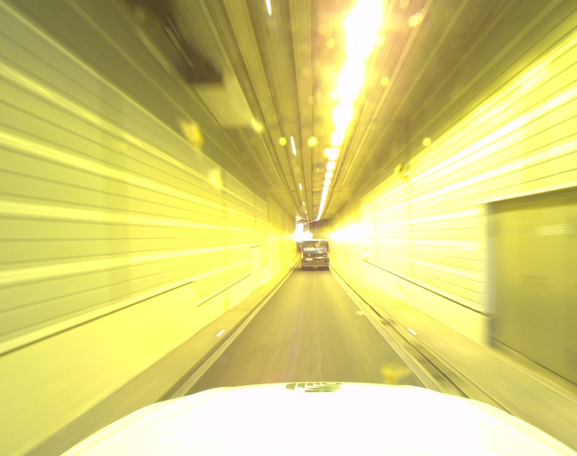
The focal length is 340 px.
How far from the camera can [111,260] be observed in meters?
3.99

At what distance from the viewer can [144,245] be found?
4.78 m

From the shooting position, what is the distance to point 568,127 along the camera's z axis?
3.34m

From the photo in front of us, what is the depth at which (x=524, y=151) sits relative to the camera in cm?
405

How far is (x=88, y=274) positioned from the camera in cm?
358

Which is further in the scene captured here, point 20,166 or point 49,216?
point 49,216

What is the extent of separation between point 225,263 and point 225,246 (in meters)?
0.42

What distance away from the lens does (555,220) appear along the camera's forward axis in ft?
12.0

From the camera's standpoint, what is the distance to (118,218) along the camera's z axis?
166 inches

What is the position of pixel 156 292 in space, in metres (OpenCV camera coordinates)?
(-1.90, 0.93, 5.06)

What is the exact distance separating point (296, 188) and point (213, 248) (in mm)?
11251

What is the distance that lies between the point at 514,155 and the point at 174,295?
5.32 m

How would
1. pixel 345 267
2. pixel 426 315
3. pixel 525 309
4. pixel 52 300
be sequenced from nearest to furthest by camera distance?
pixel 52 300
pixel 525 309
pixel 426 315
pixel 345 267

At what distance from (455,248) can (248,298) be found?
705cm

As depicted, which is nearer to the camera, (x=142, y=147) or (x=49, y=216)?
(x=49, y=216)

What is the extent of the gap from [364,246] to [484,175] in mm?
11831

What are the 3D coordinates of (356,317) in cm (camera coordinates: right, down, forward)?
(161, 209, 792)

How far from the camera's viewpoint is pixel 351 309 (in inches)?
351

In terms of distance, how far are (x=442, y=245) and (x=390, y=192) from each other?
4639 millimetres

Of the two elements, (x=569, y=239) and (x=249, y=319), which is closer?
(x=569, y=239)

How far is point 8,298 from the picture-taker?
8.72 feet

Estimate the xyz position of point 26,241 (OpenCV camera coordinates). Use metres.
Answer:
(-2.06, 0.11, 2.85)

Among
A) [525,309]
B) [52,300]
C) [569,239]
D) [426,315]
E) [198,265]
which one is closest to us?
[52,300]
